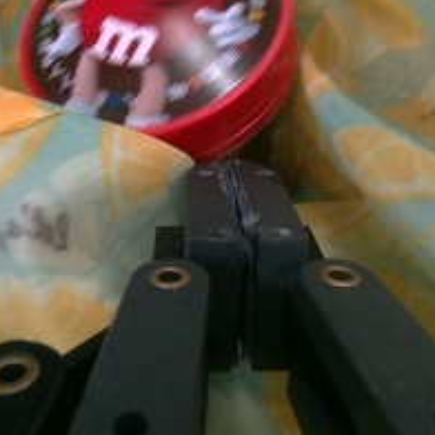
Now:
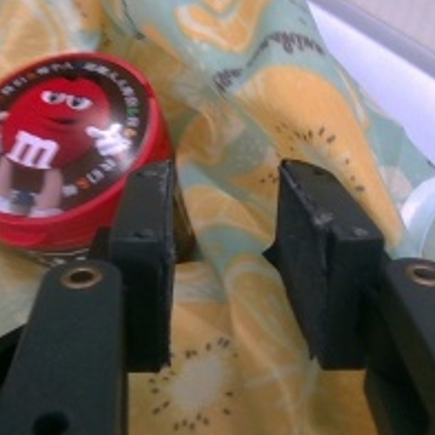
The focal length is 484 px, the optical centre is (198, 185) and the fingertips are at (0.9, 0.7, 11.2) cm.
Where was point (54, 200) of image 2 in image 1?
[157, 104]
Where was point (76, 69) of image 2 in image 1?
out of view
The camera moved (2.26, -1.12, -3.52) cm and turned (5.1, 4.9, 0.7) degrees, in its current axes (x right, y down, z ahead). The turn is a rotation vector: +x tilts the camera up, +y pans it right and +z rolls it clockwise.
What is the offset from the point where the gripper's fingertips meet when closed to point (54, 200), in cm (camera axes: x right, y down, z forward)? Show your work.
Match in image 1: (157, 104)
Lens distortion: small
Without the rotation = (157, 104) rotated by (-5.1, -4.9, -0.7) degrees = (115, 148)
Parallax in x = 115 - 54 = 61 px
Pixels from centre = 115 - 198 = -83 px
Depth = (focal length * move right - pixels from centre * move ahead) / parallax = (484 * 2.26 - (-83) * (-3.52)) / 61 = (1093.84 - 292.16) / 61 = 801.68 / 61 = 13.1 cm
Right of the camera = (x - centre x) * depth / focal length = (54 - 198) * 13.1 / 484 = -3.9 cm
Down from the camera = (y - centre y) * depth / focal length = (200 - 185) * 13.1 / 484 = 0.4 cm
From the fingertips = (right, down, depth) - fingertips = (-3.9, 0.4, 13.1) - (0.9, 0.7, 11.2) = (-4.8, -0.3, 1.9) cm
Between the fingers? no
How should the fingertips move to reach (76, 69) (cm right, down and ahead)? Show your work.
Match in image 1: out of view, so can't triangulate
Depth by eye ~ 15.5 cm
Right of the camera = (x - centre x) * depth / focal length = (76 - 198) * 15.5 / 484 = -3.9 cm
Down from the camera = (y - centre y) * depth / focal length = (69 - 185) * 15.5 / 484 = -3.7 cm
From the fingertips = (right, down, depth) - fingertips = (-3.9, -3.7, 15.5) - (0.9, 0.7, 11.2) = (-4.8, -4.4, 4.3) cm
Between the fingers? no
